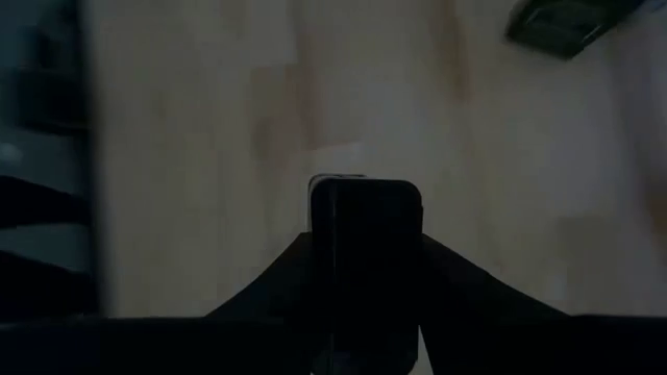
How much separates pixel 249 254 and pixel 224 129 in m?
0.112

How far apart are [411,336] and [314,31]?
27.5 centimetres

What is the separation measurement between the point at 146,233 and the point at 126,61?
0.162 metres

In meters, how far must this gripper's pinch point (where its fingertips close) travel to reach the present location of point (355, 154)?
0.182

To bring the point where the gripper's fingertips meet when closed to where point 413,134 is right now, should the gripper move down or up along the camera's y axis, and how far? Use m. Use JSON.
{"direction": "up", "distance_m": 0.064}

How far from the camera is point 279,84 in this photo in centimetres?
29.5

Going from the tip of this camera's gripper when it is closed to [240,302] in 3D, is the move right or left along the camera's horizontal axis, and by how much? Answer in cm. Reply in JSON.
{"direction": "left", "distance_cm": 2.9}

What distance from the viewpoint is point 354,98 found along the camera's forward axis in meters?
0.288

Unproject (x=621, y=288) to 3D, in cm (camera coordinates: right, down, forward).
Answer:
(21.9, 7.5, 25.7)

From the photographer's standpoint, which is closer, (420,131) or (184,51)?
(420,131)

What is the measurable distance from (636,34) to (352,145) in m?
0.244

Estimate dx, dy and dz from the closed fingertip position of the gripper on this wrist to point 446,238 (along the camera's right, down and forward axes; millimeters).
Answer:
(78, 20, 163)

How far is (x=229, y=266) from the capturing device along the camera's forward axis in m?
0.289

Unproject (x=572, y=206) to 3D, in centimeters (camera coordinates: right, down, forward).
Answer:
(18.7, 1.3, 26.4)

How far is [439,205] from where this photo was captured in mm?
275

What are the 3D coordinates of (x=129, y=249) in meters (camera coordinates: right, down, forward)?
(-0.185, 0.053, 0.299)

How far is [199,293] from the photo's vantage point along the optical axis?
0.950 feet

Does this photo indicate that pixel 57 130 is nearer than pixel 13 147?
Yes

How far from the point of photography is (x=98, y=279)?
0.984ft

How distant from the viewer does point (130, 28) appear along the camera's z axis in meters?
0.314

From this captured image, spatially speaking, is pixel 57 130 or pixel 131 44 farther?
pixel 131 44

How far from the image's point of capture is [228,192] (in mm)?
293

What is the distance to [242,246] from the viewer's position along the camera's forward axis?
0.289 m

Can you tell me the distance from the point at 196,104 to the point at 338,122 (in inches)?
5.10

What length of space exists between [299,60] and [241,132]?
8.1cm
